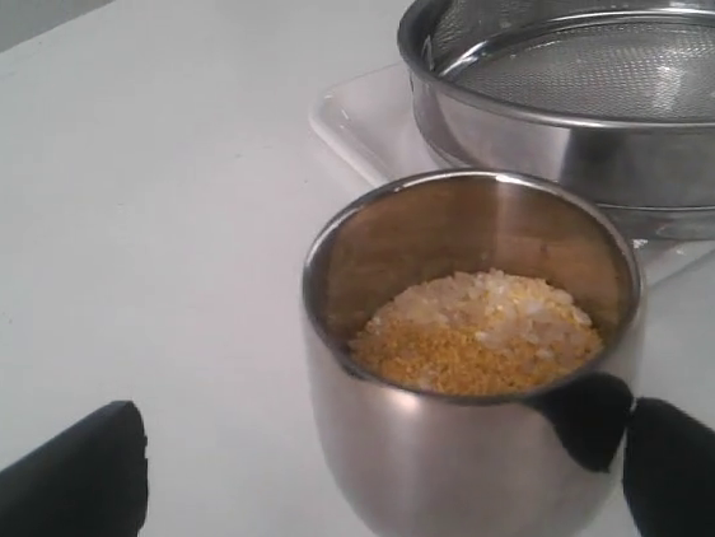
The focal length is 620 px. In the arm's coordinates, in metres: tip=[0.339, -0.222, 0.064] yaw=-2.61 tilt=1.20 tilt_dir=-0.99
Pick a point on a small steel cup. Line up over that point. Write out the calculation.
Small steel cup: pixel (476, 484)
Going straight down, the gripper lands at: (385, 444)
Error right in the picture ≈ 0.017 m
Error up in the picture ≈ -0.007 m
Picture right, in the arm's axes = (cos(yaw), sin(yaw)) = (cos(-2.61), sin(-2.61)) = (-0.862, -0.507)
Picture up, in the arm's axes = (-sin(yaw), cos(yaw)) = (0.507, -0.862)
Move = error right · picture right + error up · picture up = 0.017 · (-0.862, -0.507) + (-0.007) · (0.507, -0.862) = (-0.018, -0.003) m
New position = tip + move = (0.339, -0.222) + (-0.018, -0.003) = (0.321, -0.225) m
Distance to move = √((-0.018)² + (-0.003)²) = 0.018 m
Lined up already (within 0.02 m)? 0.018 < 0.02, so yes
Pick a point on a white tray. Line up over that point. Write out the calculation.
White tray: pixel (360, 117)
Going straight down, the gripper lands at: (385, 444)
Error right in the picture ≈ -0.016 m
Error up in the picture ≈ 0.225 m
Picture right, in the arm's axes = (cos(yaw), sin(yaw)) = (cos(-2.61), sin(-2.61)) = (-0.862, -0.507)
Picture up, in the arm's axes = (-sin(yaw), cos(yaw)) = (0.507, -0.862)
Move = error right · picture right + error up · picture up = -0.016 · (-0.862, -0.507) + 0.225 · (0.507, -0.862) = (0.128, -0.186) m
New position = tip + move = (0.339, -0.222) + (0.128, -0.186) = (0.467, -0.408) m
Distance to move = √(0.128² + (-0.186)²) = 0.226 m
Lined up already (within 0.02 m)? 0.226 ≥ 0.02, so no
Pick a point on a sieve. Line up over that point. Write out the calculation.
Sieve: pixel (643, 104)
Going straight down, the gripper lands at: (385, 444)
Error right in the picture ≈ 0.118 m
Error up in the picture ≈ 0.208 m
Picture right, in the arm's axes = (cos(yaw), sin(yaw)) = (cos(-2.61), sin(-2.61)) = (-0.862, -0.507)
Picture up, in the arm's axes = (-sin(yaw), cos(yaw)) = (0.507, -0.862)
Move = error right · picture right + error up · picture up = 0.118 · (-0.862, -0.507) + 0.208 · (0.507, -0.862) = (0.004, -0.239) m
New position = tip + move = (0.339, -0.222) + (0.004, -0.239) = (0.343, -0.461) m
Distance to move = √(0.004² + (-0.239)²) = 0.239 m
Lined up already (within 0.02 m)? 0.239 ≥ 0.02, so no
